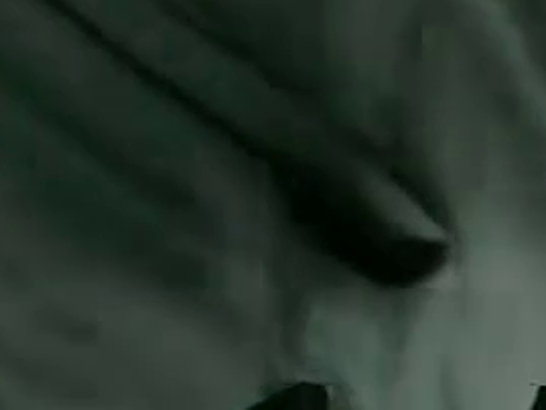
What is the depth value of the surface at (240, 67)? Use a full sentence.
The distance between the camera and the surface at (240, 67) comes out to 6 inches.

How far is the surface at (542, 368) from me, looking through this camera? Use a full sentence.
From the viewpoint of this photo, the surface at (542, 368) is 6 inches away.

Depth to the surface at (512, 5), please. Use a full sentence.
The distance from the camera to the surface at (512, 5) is 6 inches.

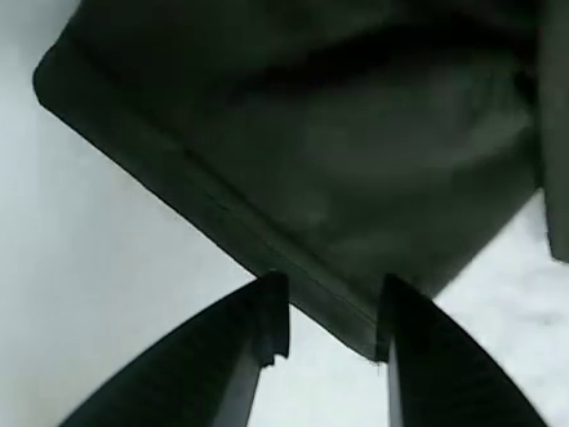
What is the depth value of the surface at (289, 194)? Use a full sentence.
The distance between the camera and the surface at (289, 194) comes out to 7 inches.

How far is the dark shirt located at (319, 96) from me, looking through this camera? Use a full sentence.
From the viewpoint of this photo, the dark shirt located at (319, 96) is 7 inches away.

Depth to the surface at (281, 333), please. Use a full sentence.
The distance from the camera to the surface at (281, 333) is 5 inches.

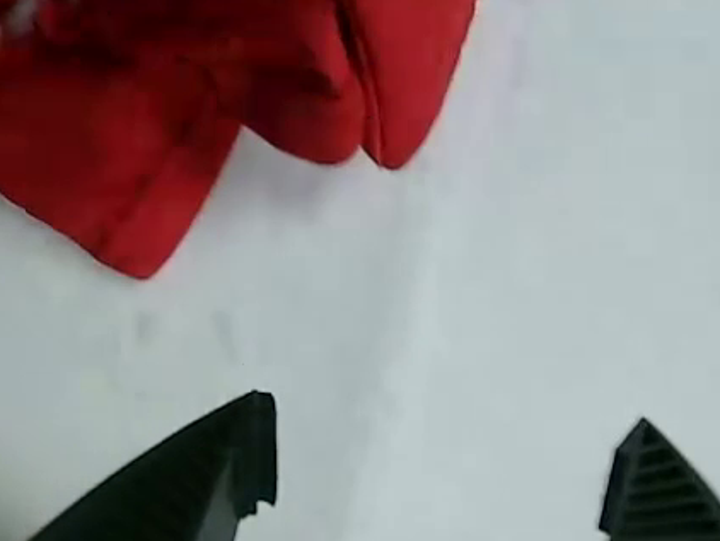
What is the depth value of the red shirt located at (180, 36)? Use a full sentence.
The distance between the camera and the red shirt located at (180, 36) comes out to 8 inches.

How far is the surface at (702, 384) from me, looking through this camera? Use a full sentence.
From the viewpoint of this photo, the surface at (702, 384) is 10 inches away.

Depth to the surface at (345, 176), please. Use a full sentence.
The distance from the camera to the surface at (345, 176) is 9 inches.

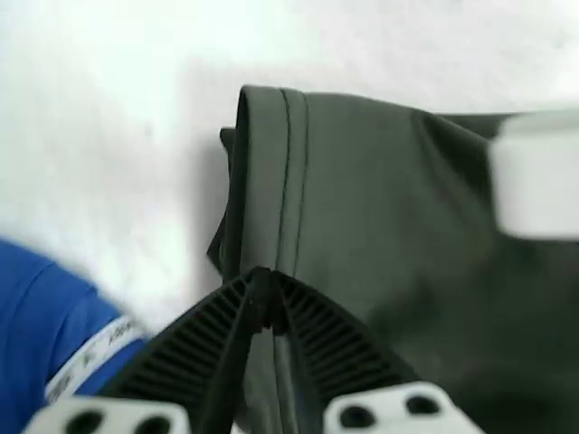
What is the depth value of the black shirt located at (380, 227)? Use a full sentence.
The distance between the camera and the black shirt located at (380, 227) comes out to 6 inches.

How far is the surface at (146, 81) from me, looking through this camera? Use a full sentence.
From the viewpoint of this photo, the surface at (146, 81) is 6 inches away.

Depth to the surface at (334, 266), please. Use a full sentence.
The distance from the camera to the surface at (334, 266) is 6 inches.

